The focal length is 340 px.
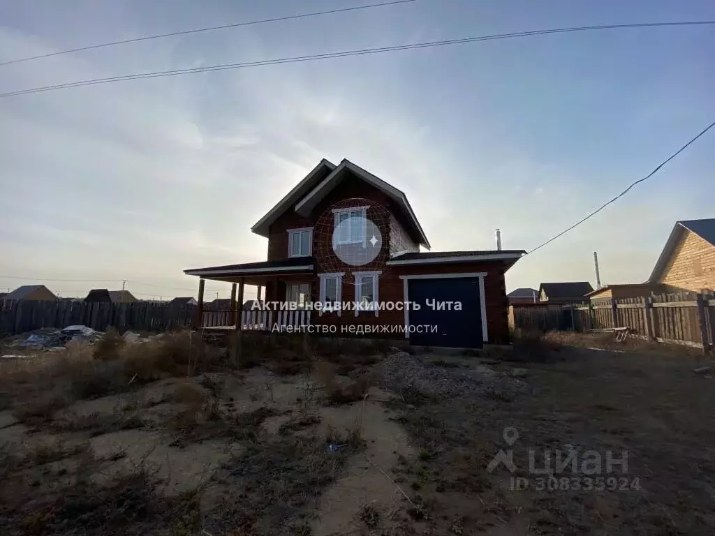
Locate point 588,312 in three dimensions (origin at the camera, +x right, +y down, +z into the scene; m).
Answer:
(13.53, 2.60, 19.66)

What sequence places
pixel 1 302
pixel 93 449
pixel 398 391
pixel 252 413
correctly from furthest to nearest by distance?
pixel 1 302
pixel 398 391
pixel 252 413
pixel 93 449

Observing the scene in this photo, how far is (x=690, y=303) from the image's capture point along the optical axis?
10852 millimetres

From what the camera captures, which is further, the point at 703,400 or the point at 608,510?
the point at 703,400

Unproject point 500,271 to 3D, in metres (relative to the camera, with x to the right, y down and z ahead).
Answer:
(4.92, 0.11, 11.55)

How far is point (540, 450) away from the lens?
398 cm

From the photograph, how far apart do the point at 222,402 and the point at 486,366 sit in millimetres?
6694

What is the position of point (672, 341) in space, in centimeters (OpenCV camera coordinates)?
(1124, 263, 1198)

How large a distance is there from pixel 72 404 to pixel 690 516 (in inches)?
353

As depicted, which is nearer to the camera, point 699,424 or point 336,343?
point 699,424

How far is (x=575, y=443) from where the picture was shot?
4137 millimetres

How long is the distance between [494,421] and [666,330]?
12.1m

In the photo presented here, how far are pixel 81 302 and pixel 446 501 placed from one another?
80.6 feet

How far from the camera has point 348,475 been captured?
136 inches

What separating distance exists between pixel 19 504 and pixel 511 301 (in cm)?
4904

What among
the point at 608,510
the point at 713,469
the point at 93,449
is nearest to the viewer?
the point at 608,510

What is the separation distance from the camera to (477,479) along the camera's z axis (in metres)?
3.32

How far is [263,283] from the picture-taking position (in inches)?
675

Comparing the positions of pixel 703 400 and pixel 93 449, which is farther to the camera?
pixel 703 400

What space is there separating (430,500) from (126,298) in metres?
60.9

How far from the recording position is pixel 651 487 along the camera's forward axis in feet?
10.3

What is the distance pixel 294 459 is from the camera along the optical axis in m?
3.81

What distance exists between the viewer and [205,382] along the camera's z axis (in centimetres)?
738
